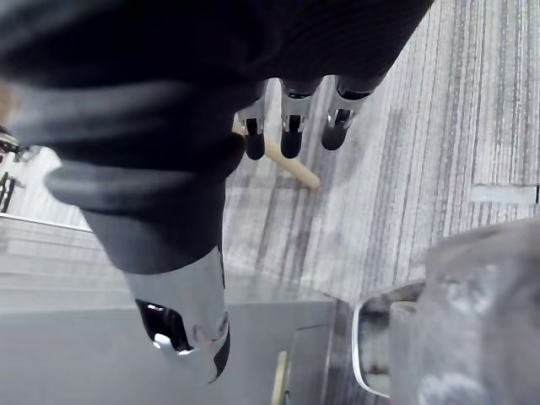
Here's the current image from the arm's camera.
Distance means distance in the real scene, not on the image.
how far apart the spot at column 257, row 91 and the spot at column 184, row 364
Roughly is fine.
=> 8cm
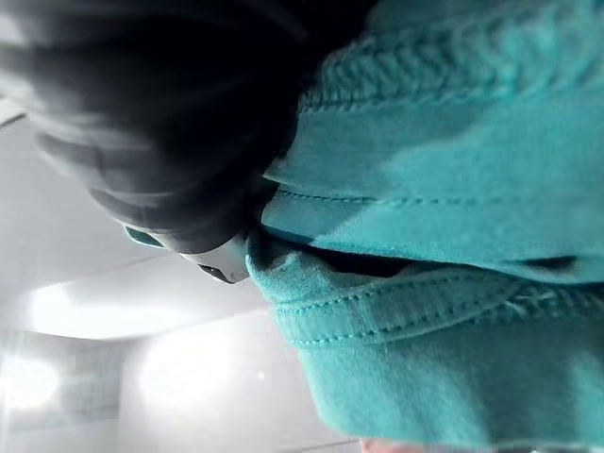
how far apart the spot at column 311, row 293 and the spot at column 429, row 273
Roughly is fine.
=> 3cm
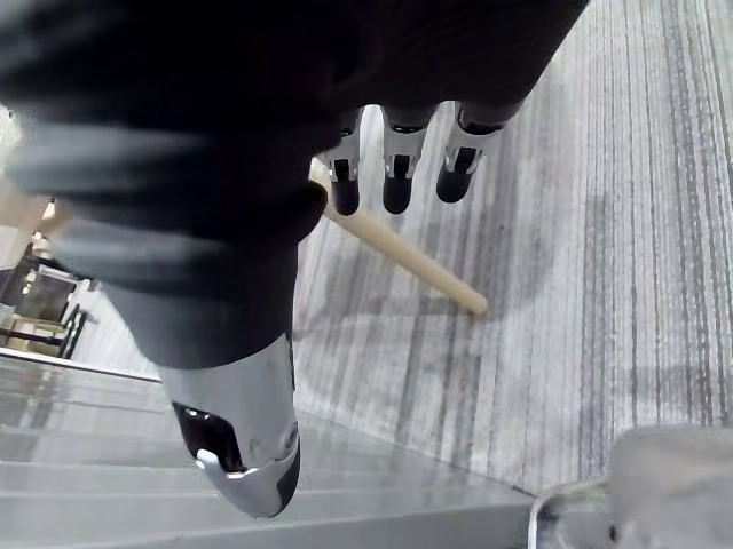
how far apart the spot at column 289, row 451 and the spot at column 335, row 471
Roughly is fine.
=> 21cm
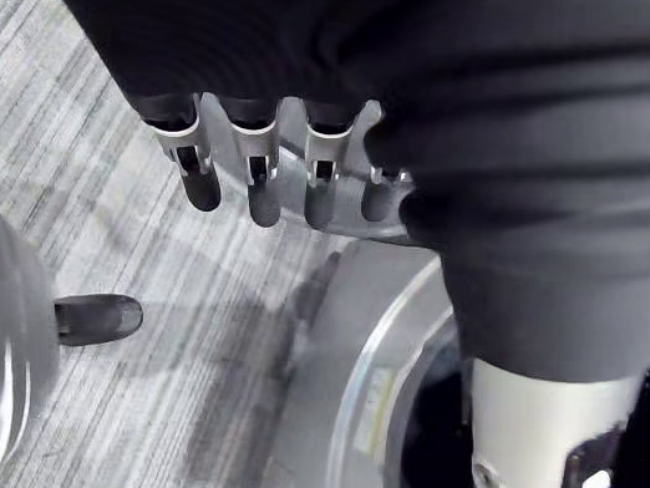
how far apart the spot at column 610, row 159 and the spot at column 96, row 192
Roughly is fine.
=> 64cm
